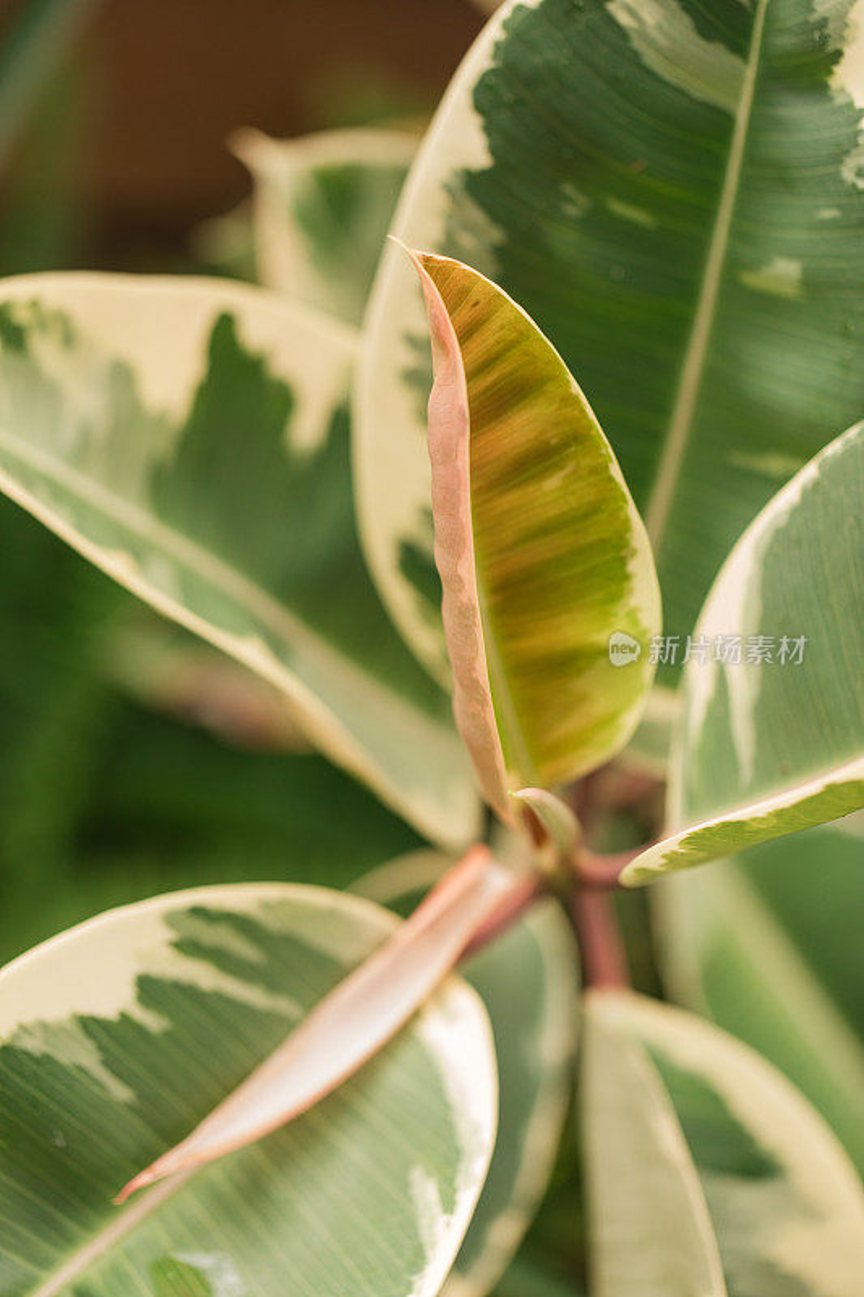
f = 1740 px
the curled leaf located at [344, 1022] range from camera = 33.3 centimetres
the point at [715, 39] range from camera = 30.2 centimetres
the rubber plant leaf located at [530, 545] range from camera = 30.1 centimetres
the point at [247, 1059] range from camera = 33.1 centimetres
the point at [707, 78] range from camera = 30.5 centimetres
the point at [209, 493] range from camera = 37.1 centimetres
